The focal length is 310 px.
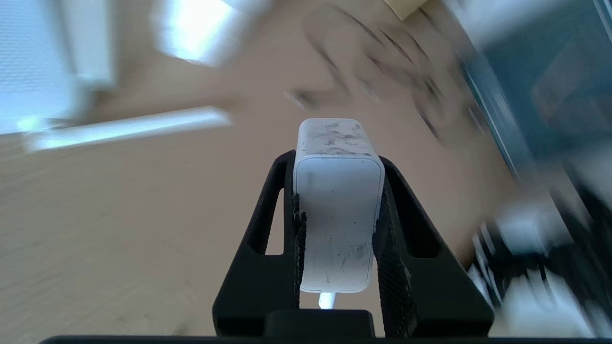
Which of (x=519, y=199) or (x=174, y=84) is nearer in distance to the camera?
(x=174, y=84)

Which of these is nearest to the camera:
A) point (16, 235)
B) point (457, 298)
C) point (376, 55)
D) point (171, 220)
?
point (457, 298)

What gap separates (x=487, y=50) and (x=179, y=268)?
0.771m

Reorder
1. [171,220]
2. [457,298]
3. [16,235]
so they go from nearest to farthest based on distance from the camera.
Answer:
[457,298]
[16,235]
[171,220]

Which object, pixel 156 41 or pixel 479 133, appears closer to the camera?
pixel 156 41

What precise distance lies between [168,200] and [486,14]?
785 millimetres

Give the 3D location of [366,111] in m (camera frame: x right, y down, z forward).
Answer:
(0.102, -0.114, 0.538)

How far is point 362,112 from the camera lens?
53.3cm

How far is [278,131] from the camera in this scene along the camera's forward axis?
1.404 ft

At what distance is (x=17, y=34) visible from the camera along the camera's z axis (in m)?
0.263

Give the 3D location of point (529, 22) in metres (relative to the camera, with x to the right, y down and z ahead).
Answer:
(0.454, -0.316, 0.631)

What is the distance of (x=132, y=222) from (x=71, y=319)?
0.300 feet

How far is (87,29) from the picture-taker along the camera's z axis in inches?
12.46

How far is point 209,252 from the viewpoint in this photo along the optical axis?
1.097ft

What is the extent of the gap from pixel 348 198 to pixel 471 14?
2.803 ft

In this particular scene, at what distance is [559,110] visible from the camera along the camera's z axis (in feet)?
2.159

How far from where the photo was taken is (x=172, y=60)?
1.227 ft

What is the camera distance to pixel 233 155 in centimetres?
38.1

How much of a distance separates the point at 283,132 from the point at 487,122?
1.929 feet

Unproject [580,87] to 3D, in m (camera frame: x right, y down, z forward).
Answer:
(0.545, -0.179, 0.618)

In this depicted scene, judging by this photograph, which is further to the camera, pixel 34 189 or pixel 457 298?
pixel 34 189

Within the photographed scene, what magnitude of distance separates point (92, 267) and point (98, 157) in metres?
0.104

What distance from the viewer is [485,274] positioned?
21.76 inches
